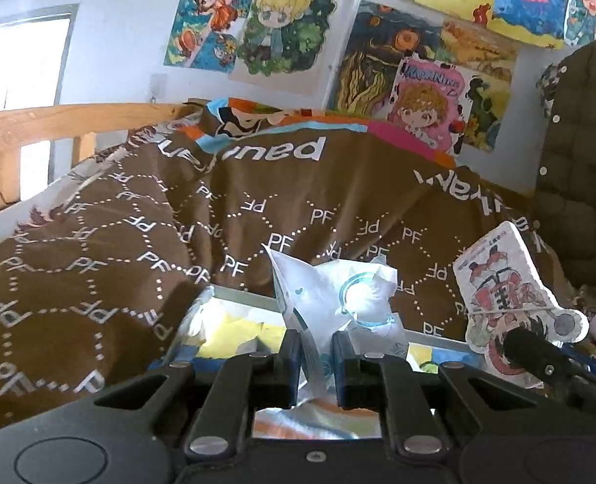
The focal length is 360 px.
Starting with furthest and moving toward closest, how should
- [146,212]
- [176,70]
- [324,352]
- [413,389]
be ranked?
[176,70]
[146,212]
[324,352]
[413,389]

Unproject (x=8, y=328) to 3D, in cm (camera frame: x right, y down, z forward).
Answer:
(-21.1, 6.0, 19.6)

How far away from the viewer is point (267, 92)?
1.035 metres

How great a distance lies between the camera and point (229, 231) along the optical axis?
0.499 m

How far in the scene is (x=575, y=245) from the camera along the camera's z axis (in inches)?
24.46

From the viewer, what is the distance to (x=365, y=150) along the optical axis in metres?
0.640

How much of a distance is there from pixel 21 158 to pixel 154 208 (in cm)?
23.1

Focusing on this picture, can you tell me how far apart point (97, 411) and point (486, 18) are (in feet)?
4.058

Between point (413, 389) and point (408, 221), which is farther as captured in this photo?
point (408, 221)

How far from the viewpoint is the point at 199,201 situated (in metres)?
0.525

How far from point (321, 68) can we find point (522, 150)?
0.679 meters

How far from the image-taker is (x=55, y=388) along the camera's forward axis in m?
0.190

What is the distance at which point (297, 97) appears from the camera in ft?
3.373

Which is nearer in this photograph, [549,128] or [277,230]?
[277,230]

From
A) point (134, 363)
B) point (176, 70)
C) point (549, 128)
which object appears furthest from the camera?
point (176, 70)

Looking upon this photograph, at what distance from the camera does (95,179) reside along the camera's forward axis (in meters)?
0.476

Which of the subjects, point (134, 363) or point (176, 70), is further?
point (176, 70)

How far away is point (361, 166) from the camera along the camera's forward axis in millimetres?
610

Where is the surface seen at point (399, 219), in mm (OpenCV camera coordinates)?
(162, -36, 569)

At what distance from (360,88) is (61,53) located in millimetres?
1160

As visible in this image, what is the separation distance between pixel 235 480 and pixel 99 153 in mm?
689

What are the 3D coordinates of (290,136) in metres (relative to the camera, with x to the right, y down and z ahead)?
(-0.016, -0.205, 0.687)

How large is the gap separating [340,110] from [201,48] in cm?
48.8
